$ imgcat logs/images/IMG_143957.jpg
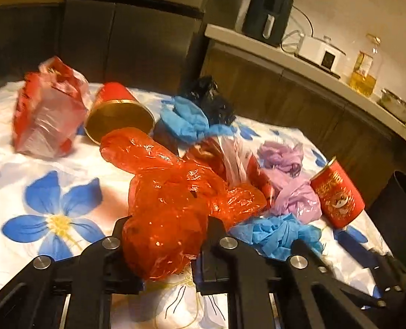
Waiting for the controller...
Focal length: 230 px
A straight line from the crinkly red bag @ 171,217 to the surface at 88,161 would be 178 millimetres long.
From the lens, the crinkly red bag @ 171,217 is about 81 millimetres away.
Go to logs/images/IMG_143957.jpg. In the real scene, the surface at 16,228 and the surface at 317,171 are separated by 483 millimetres, point to point.
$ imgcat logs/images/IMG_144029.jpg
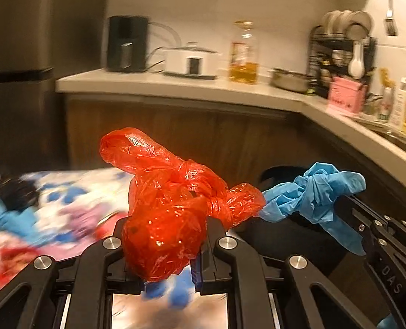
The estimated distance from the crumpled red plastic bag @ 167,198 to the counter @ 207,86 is 764 millimetres.
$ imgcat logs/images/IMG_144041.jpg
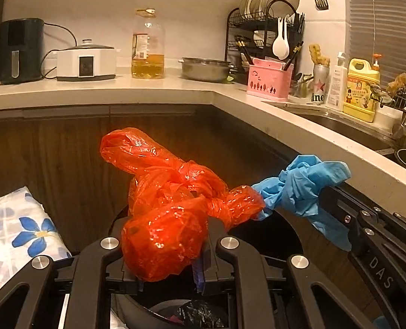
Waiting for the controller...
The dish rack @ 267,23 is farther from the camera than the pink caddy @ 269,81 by 162 millimetres.
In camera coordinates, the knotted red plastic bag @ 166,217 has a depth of 79 millimetres.
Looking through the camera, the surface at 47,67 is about 864 millimetres away.
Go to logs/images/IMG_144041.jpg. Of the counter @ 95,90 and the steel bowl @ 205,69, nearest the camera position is the counter.
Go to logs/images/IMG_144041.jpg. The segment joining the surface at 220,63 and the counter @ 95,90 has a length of 662 millimetres.
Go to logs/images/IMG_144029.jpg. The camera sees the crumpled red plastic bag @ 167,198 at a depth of 97 millimetres.
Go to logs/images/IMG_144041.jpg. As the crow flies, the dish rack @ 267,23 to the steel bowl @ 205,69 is 379 millimetres.
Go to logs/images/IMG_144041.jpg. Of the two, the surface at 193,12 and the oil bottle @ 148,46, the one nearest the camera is the oil bottle @ 148,46.
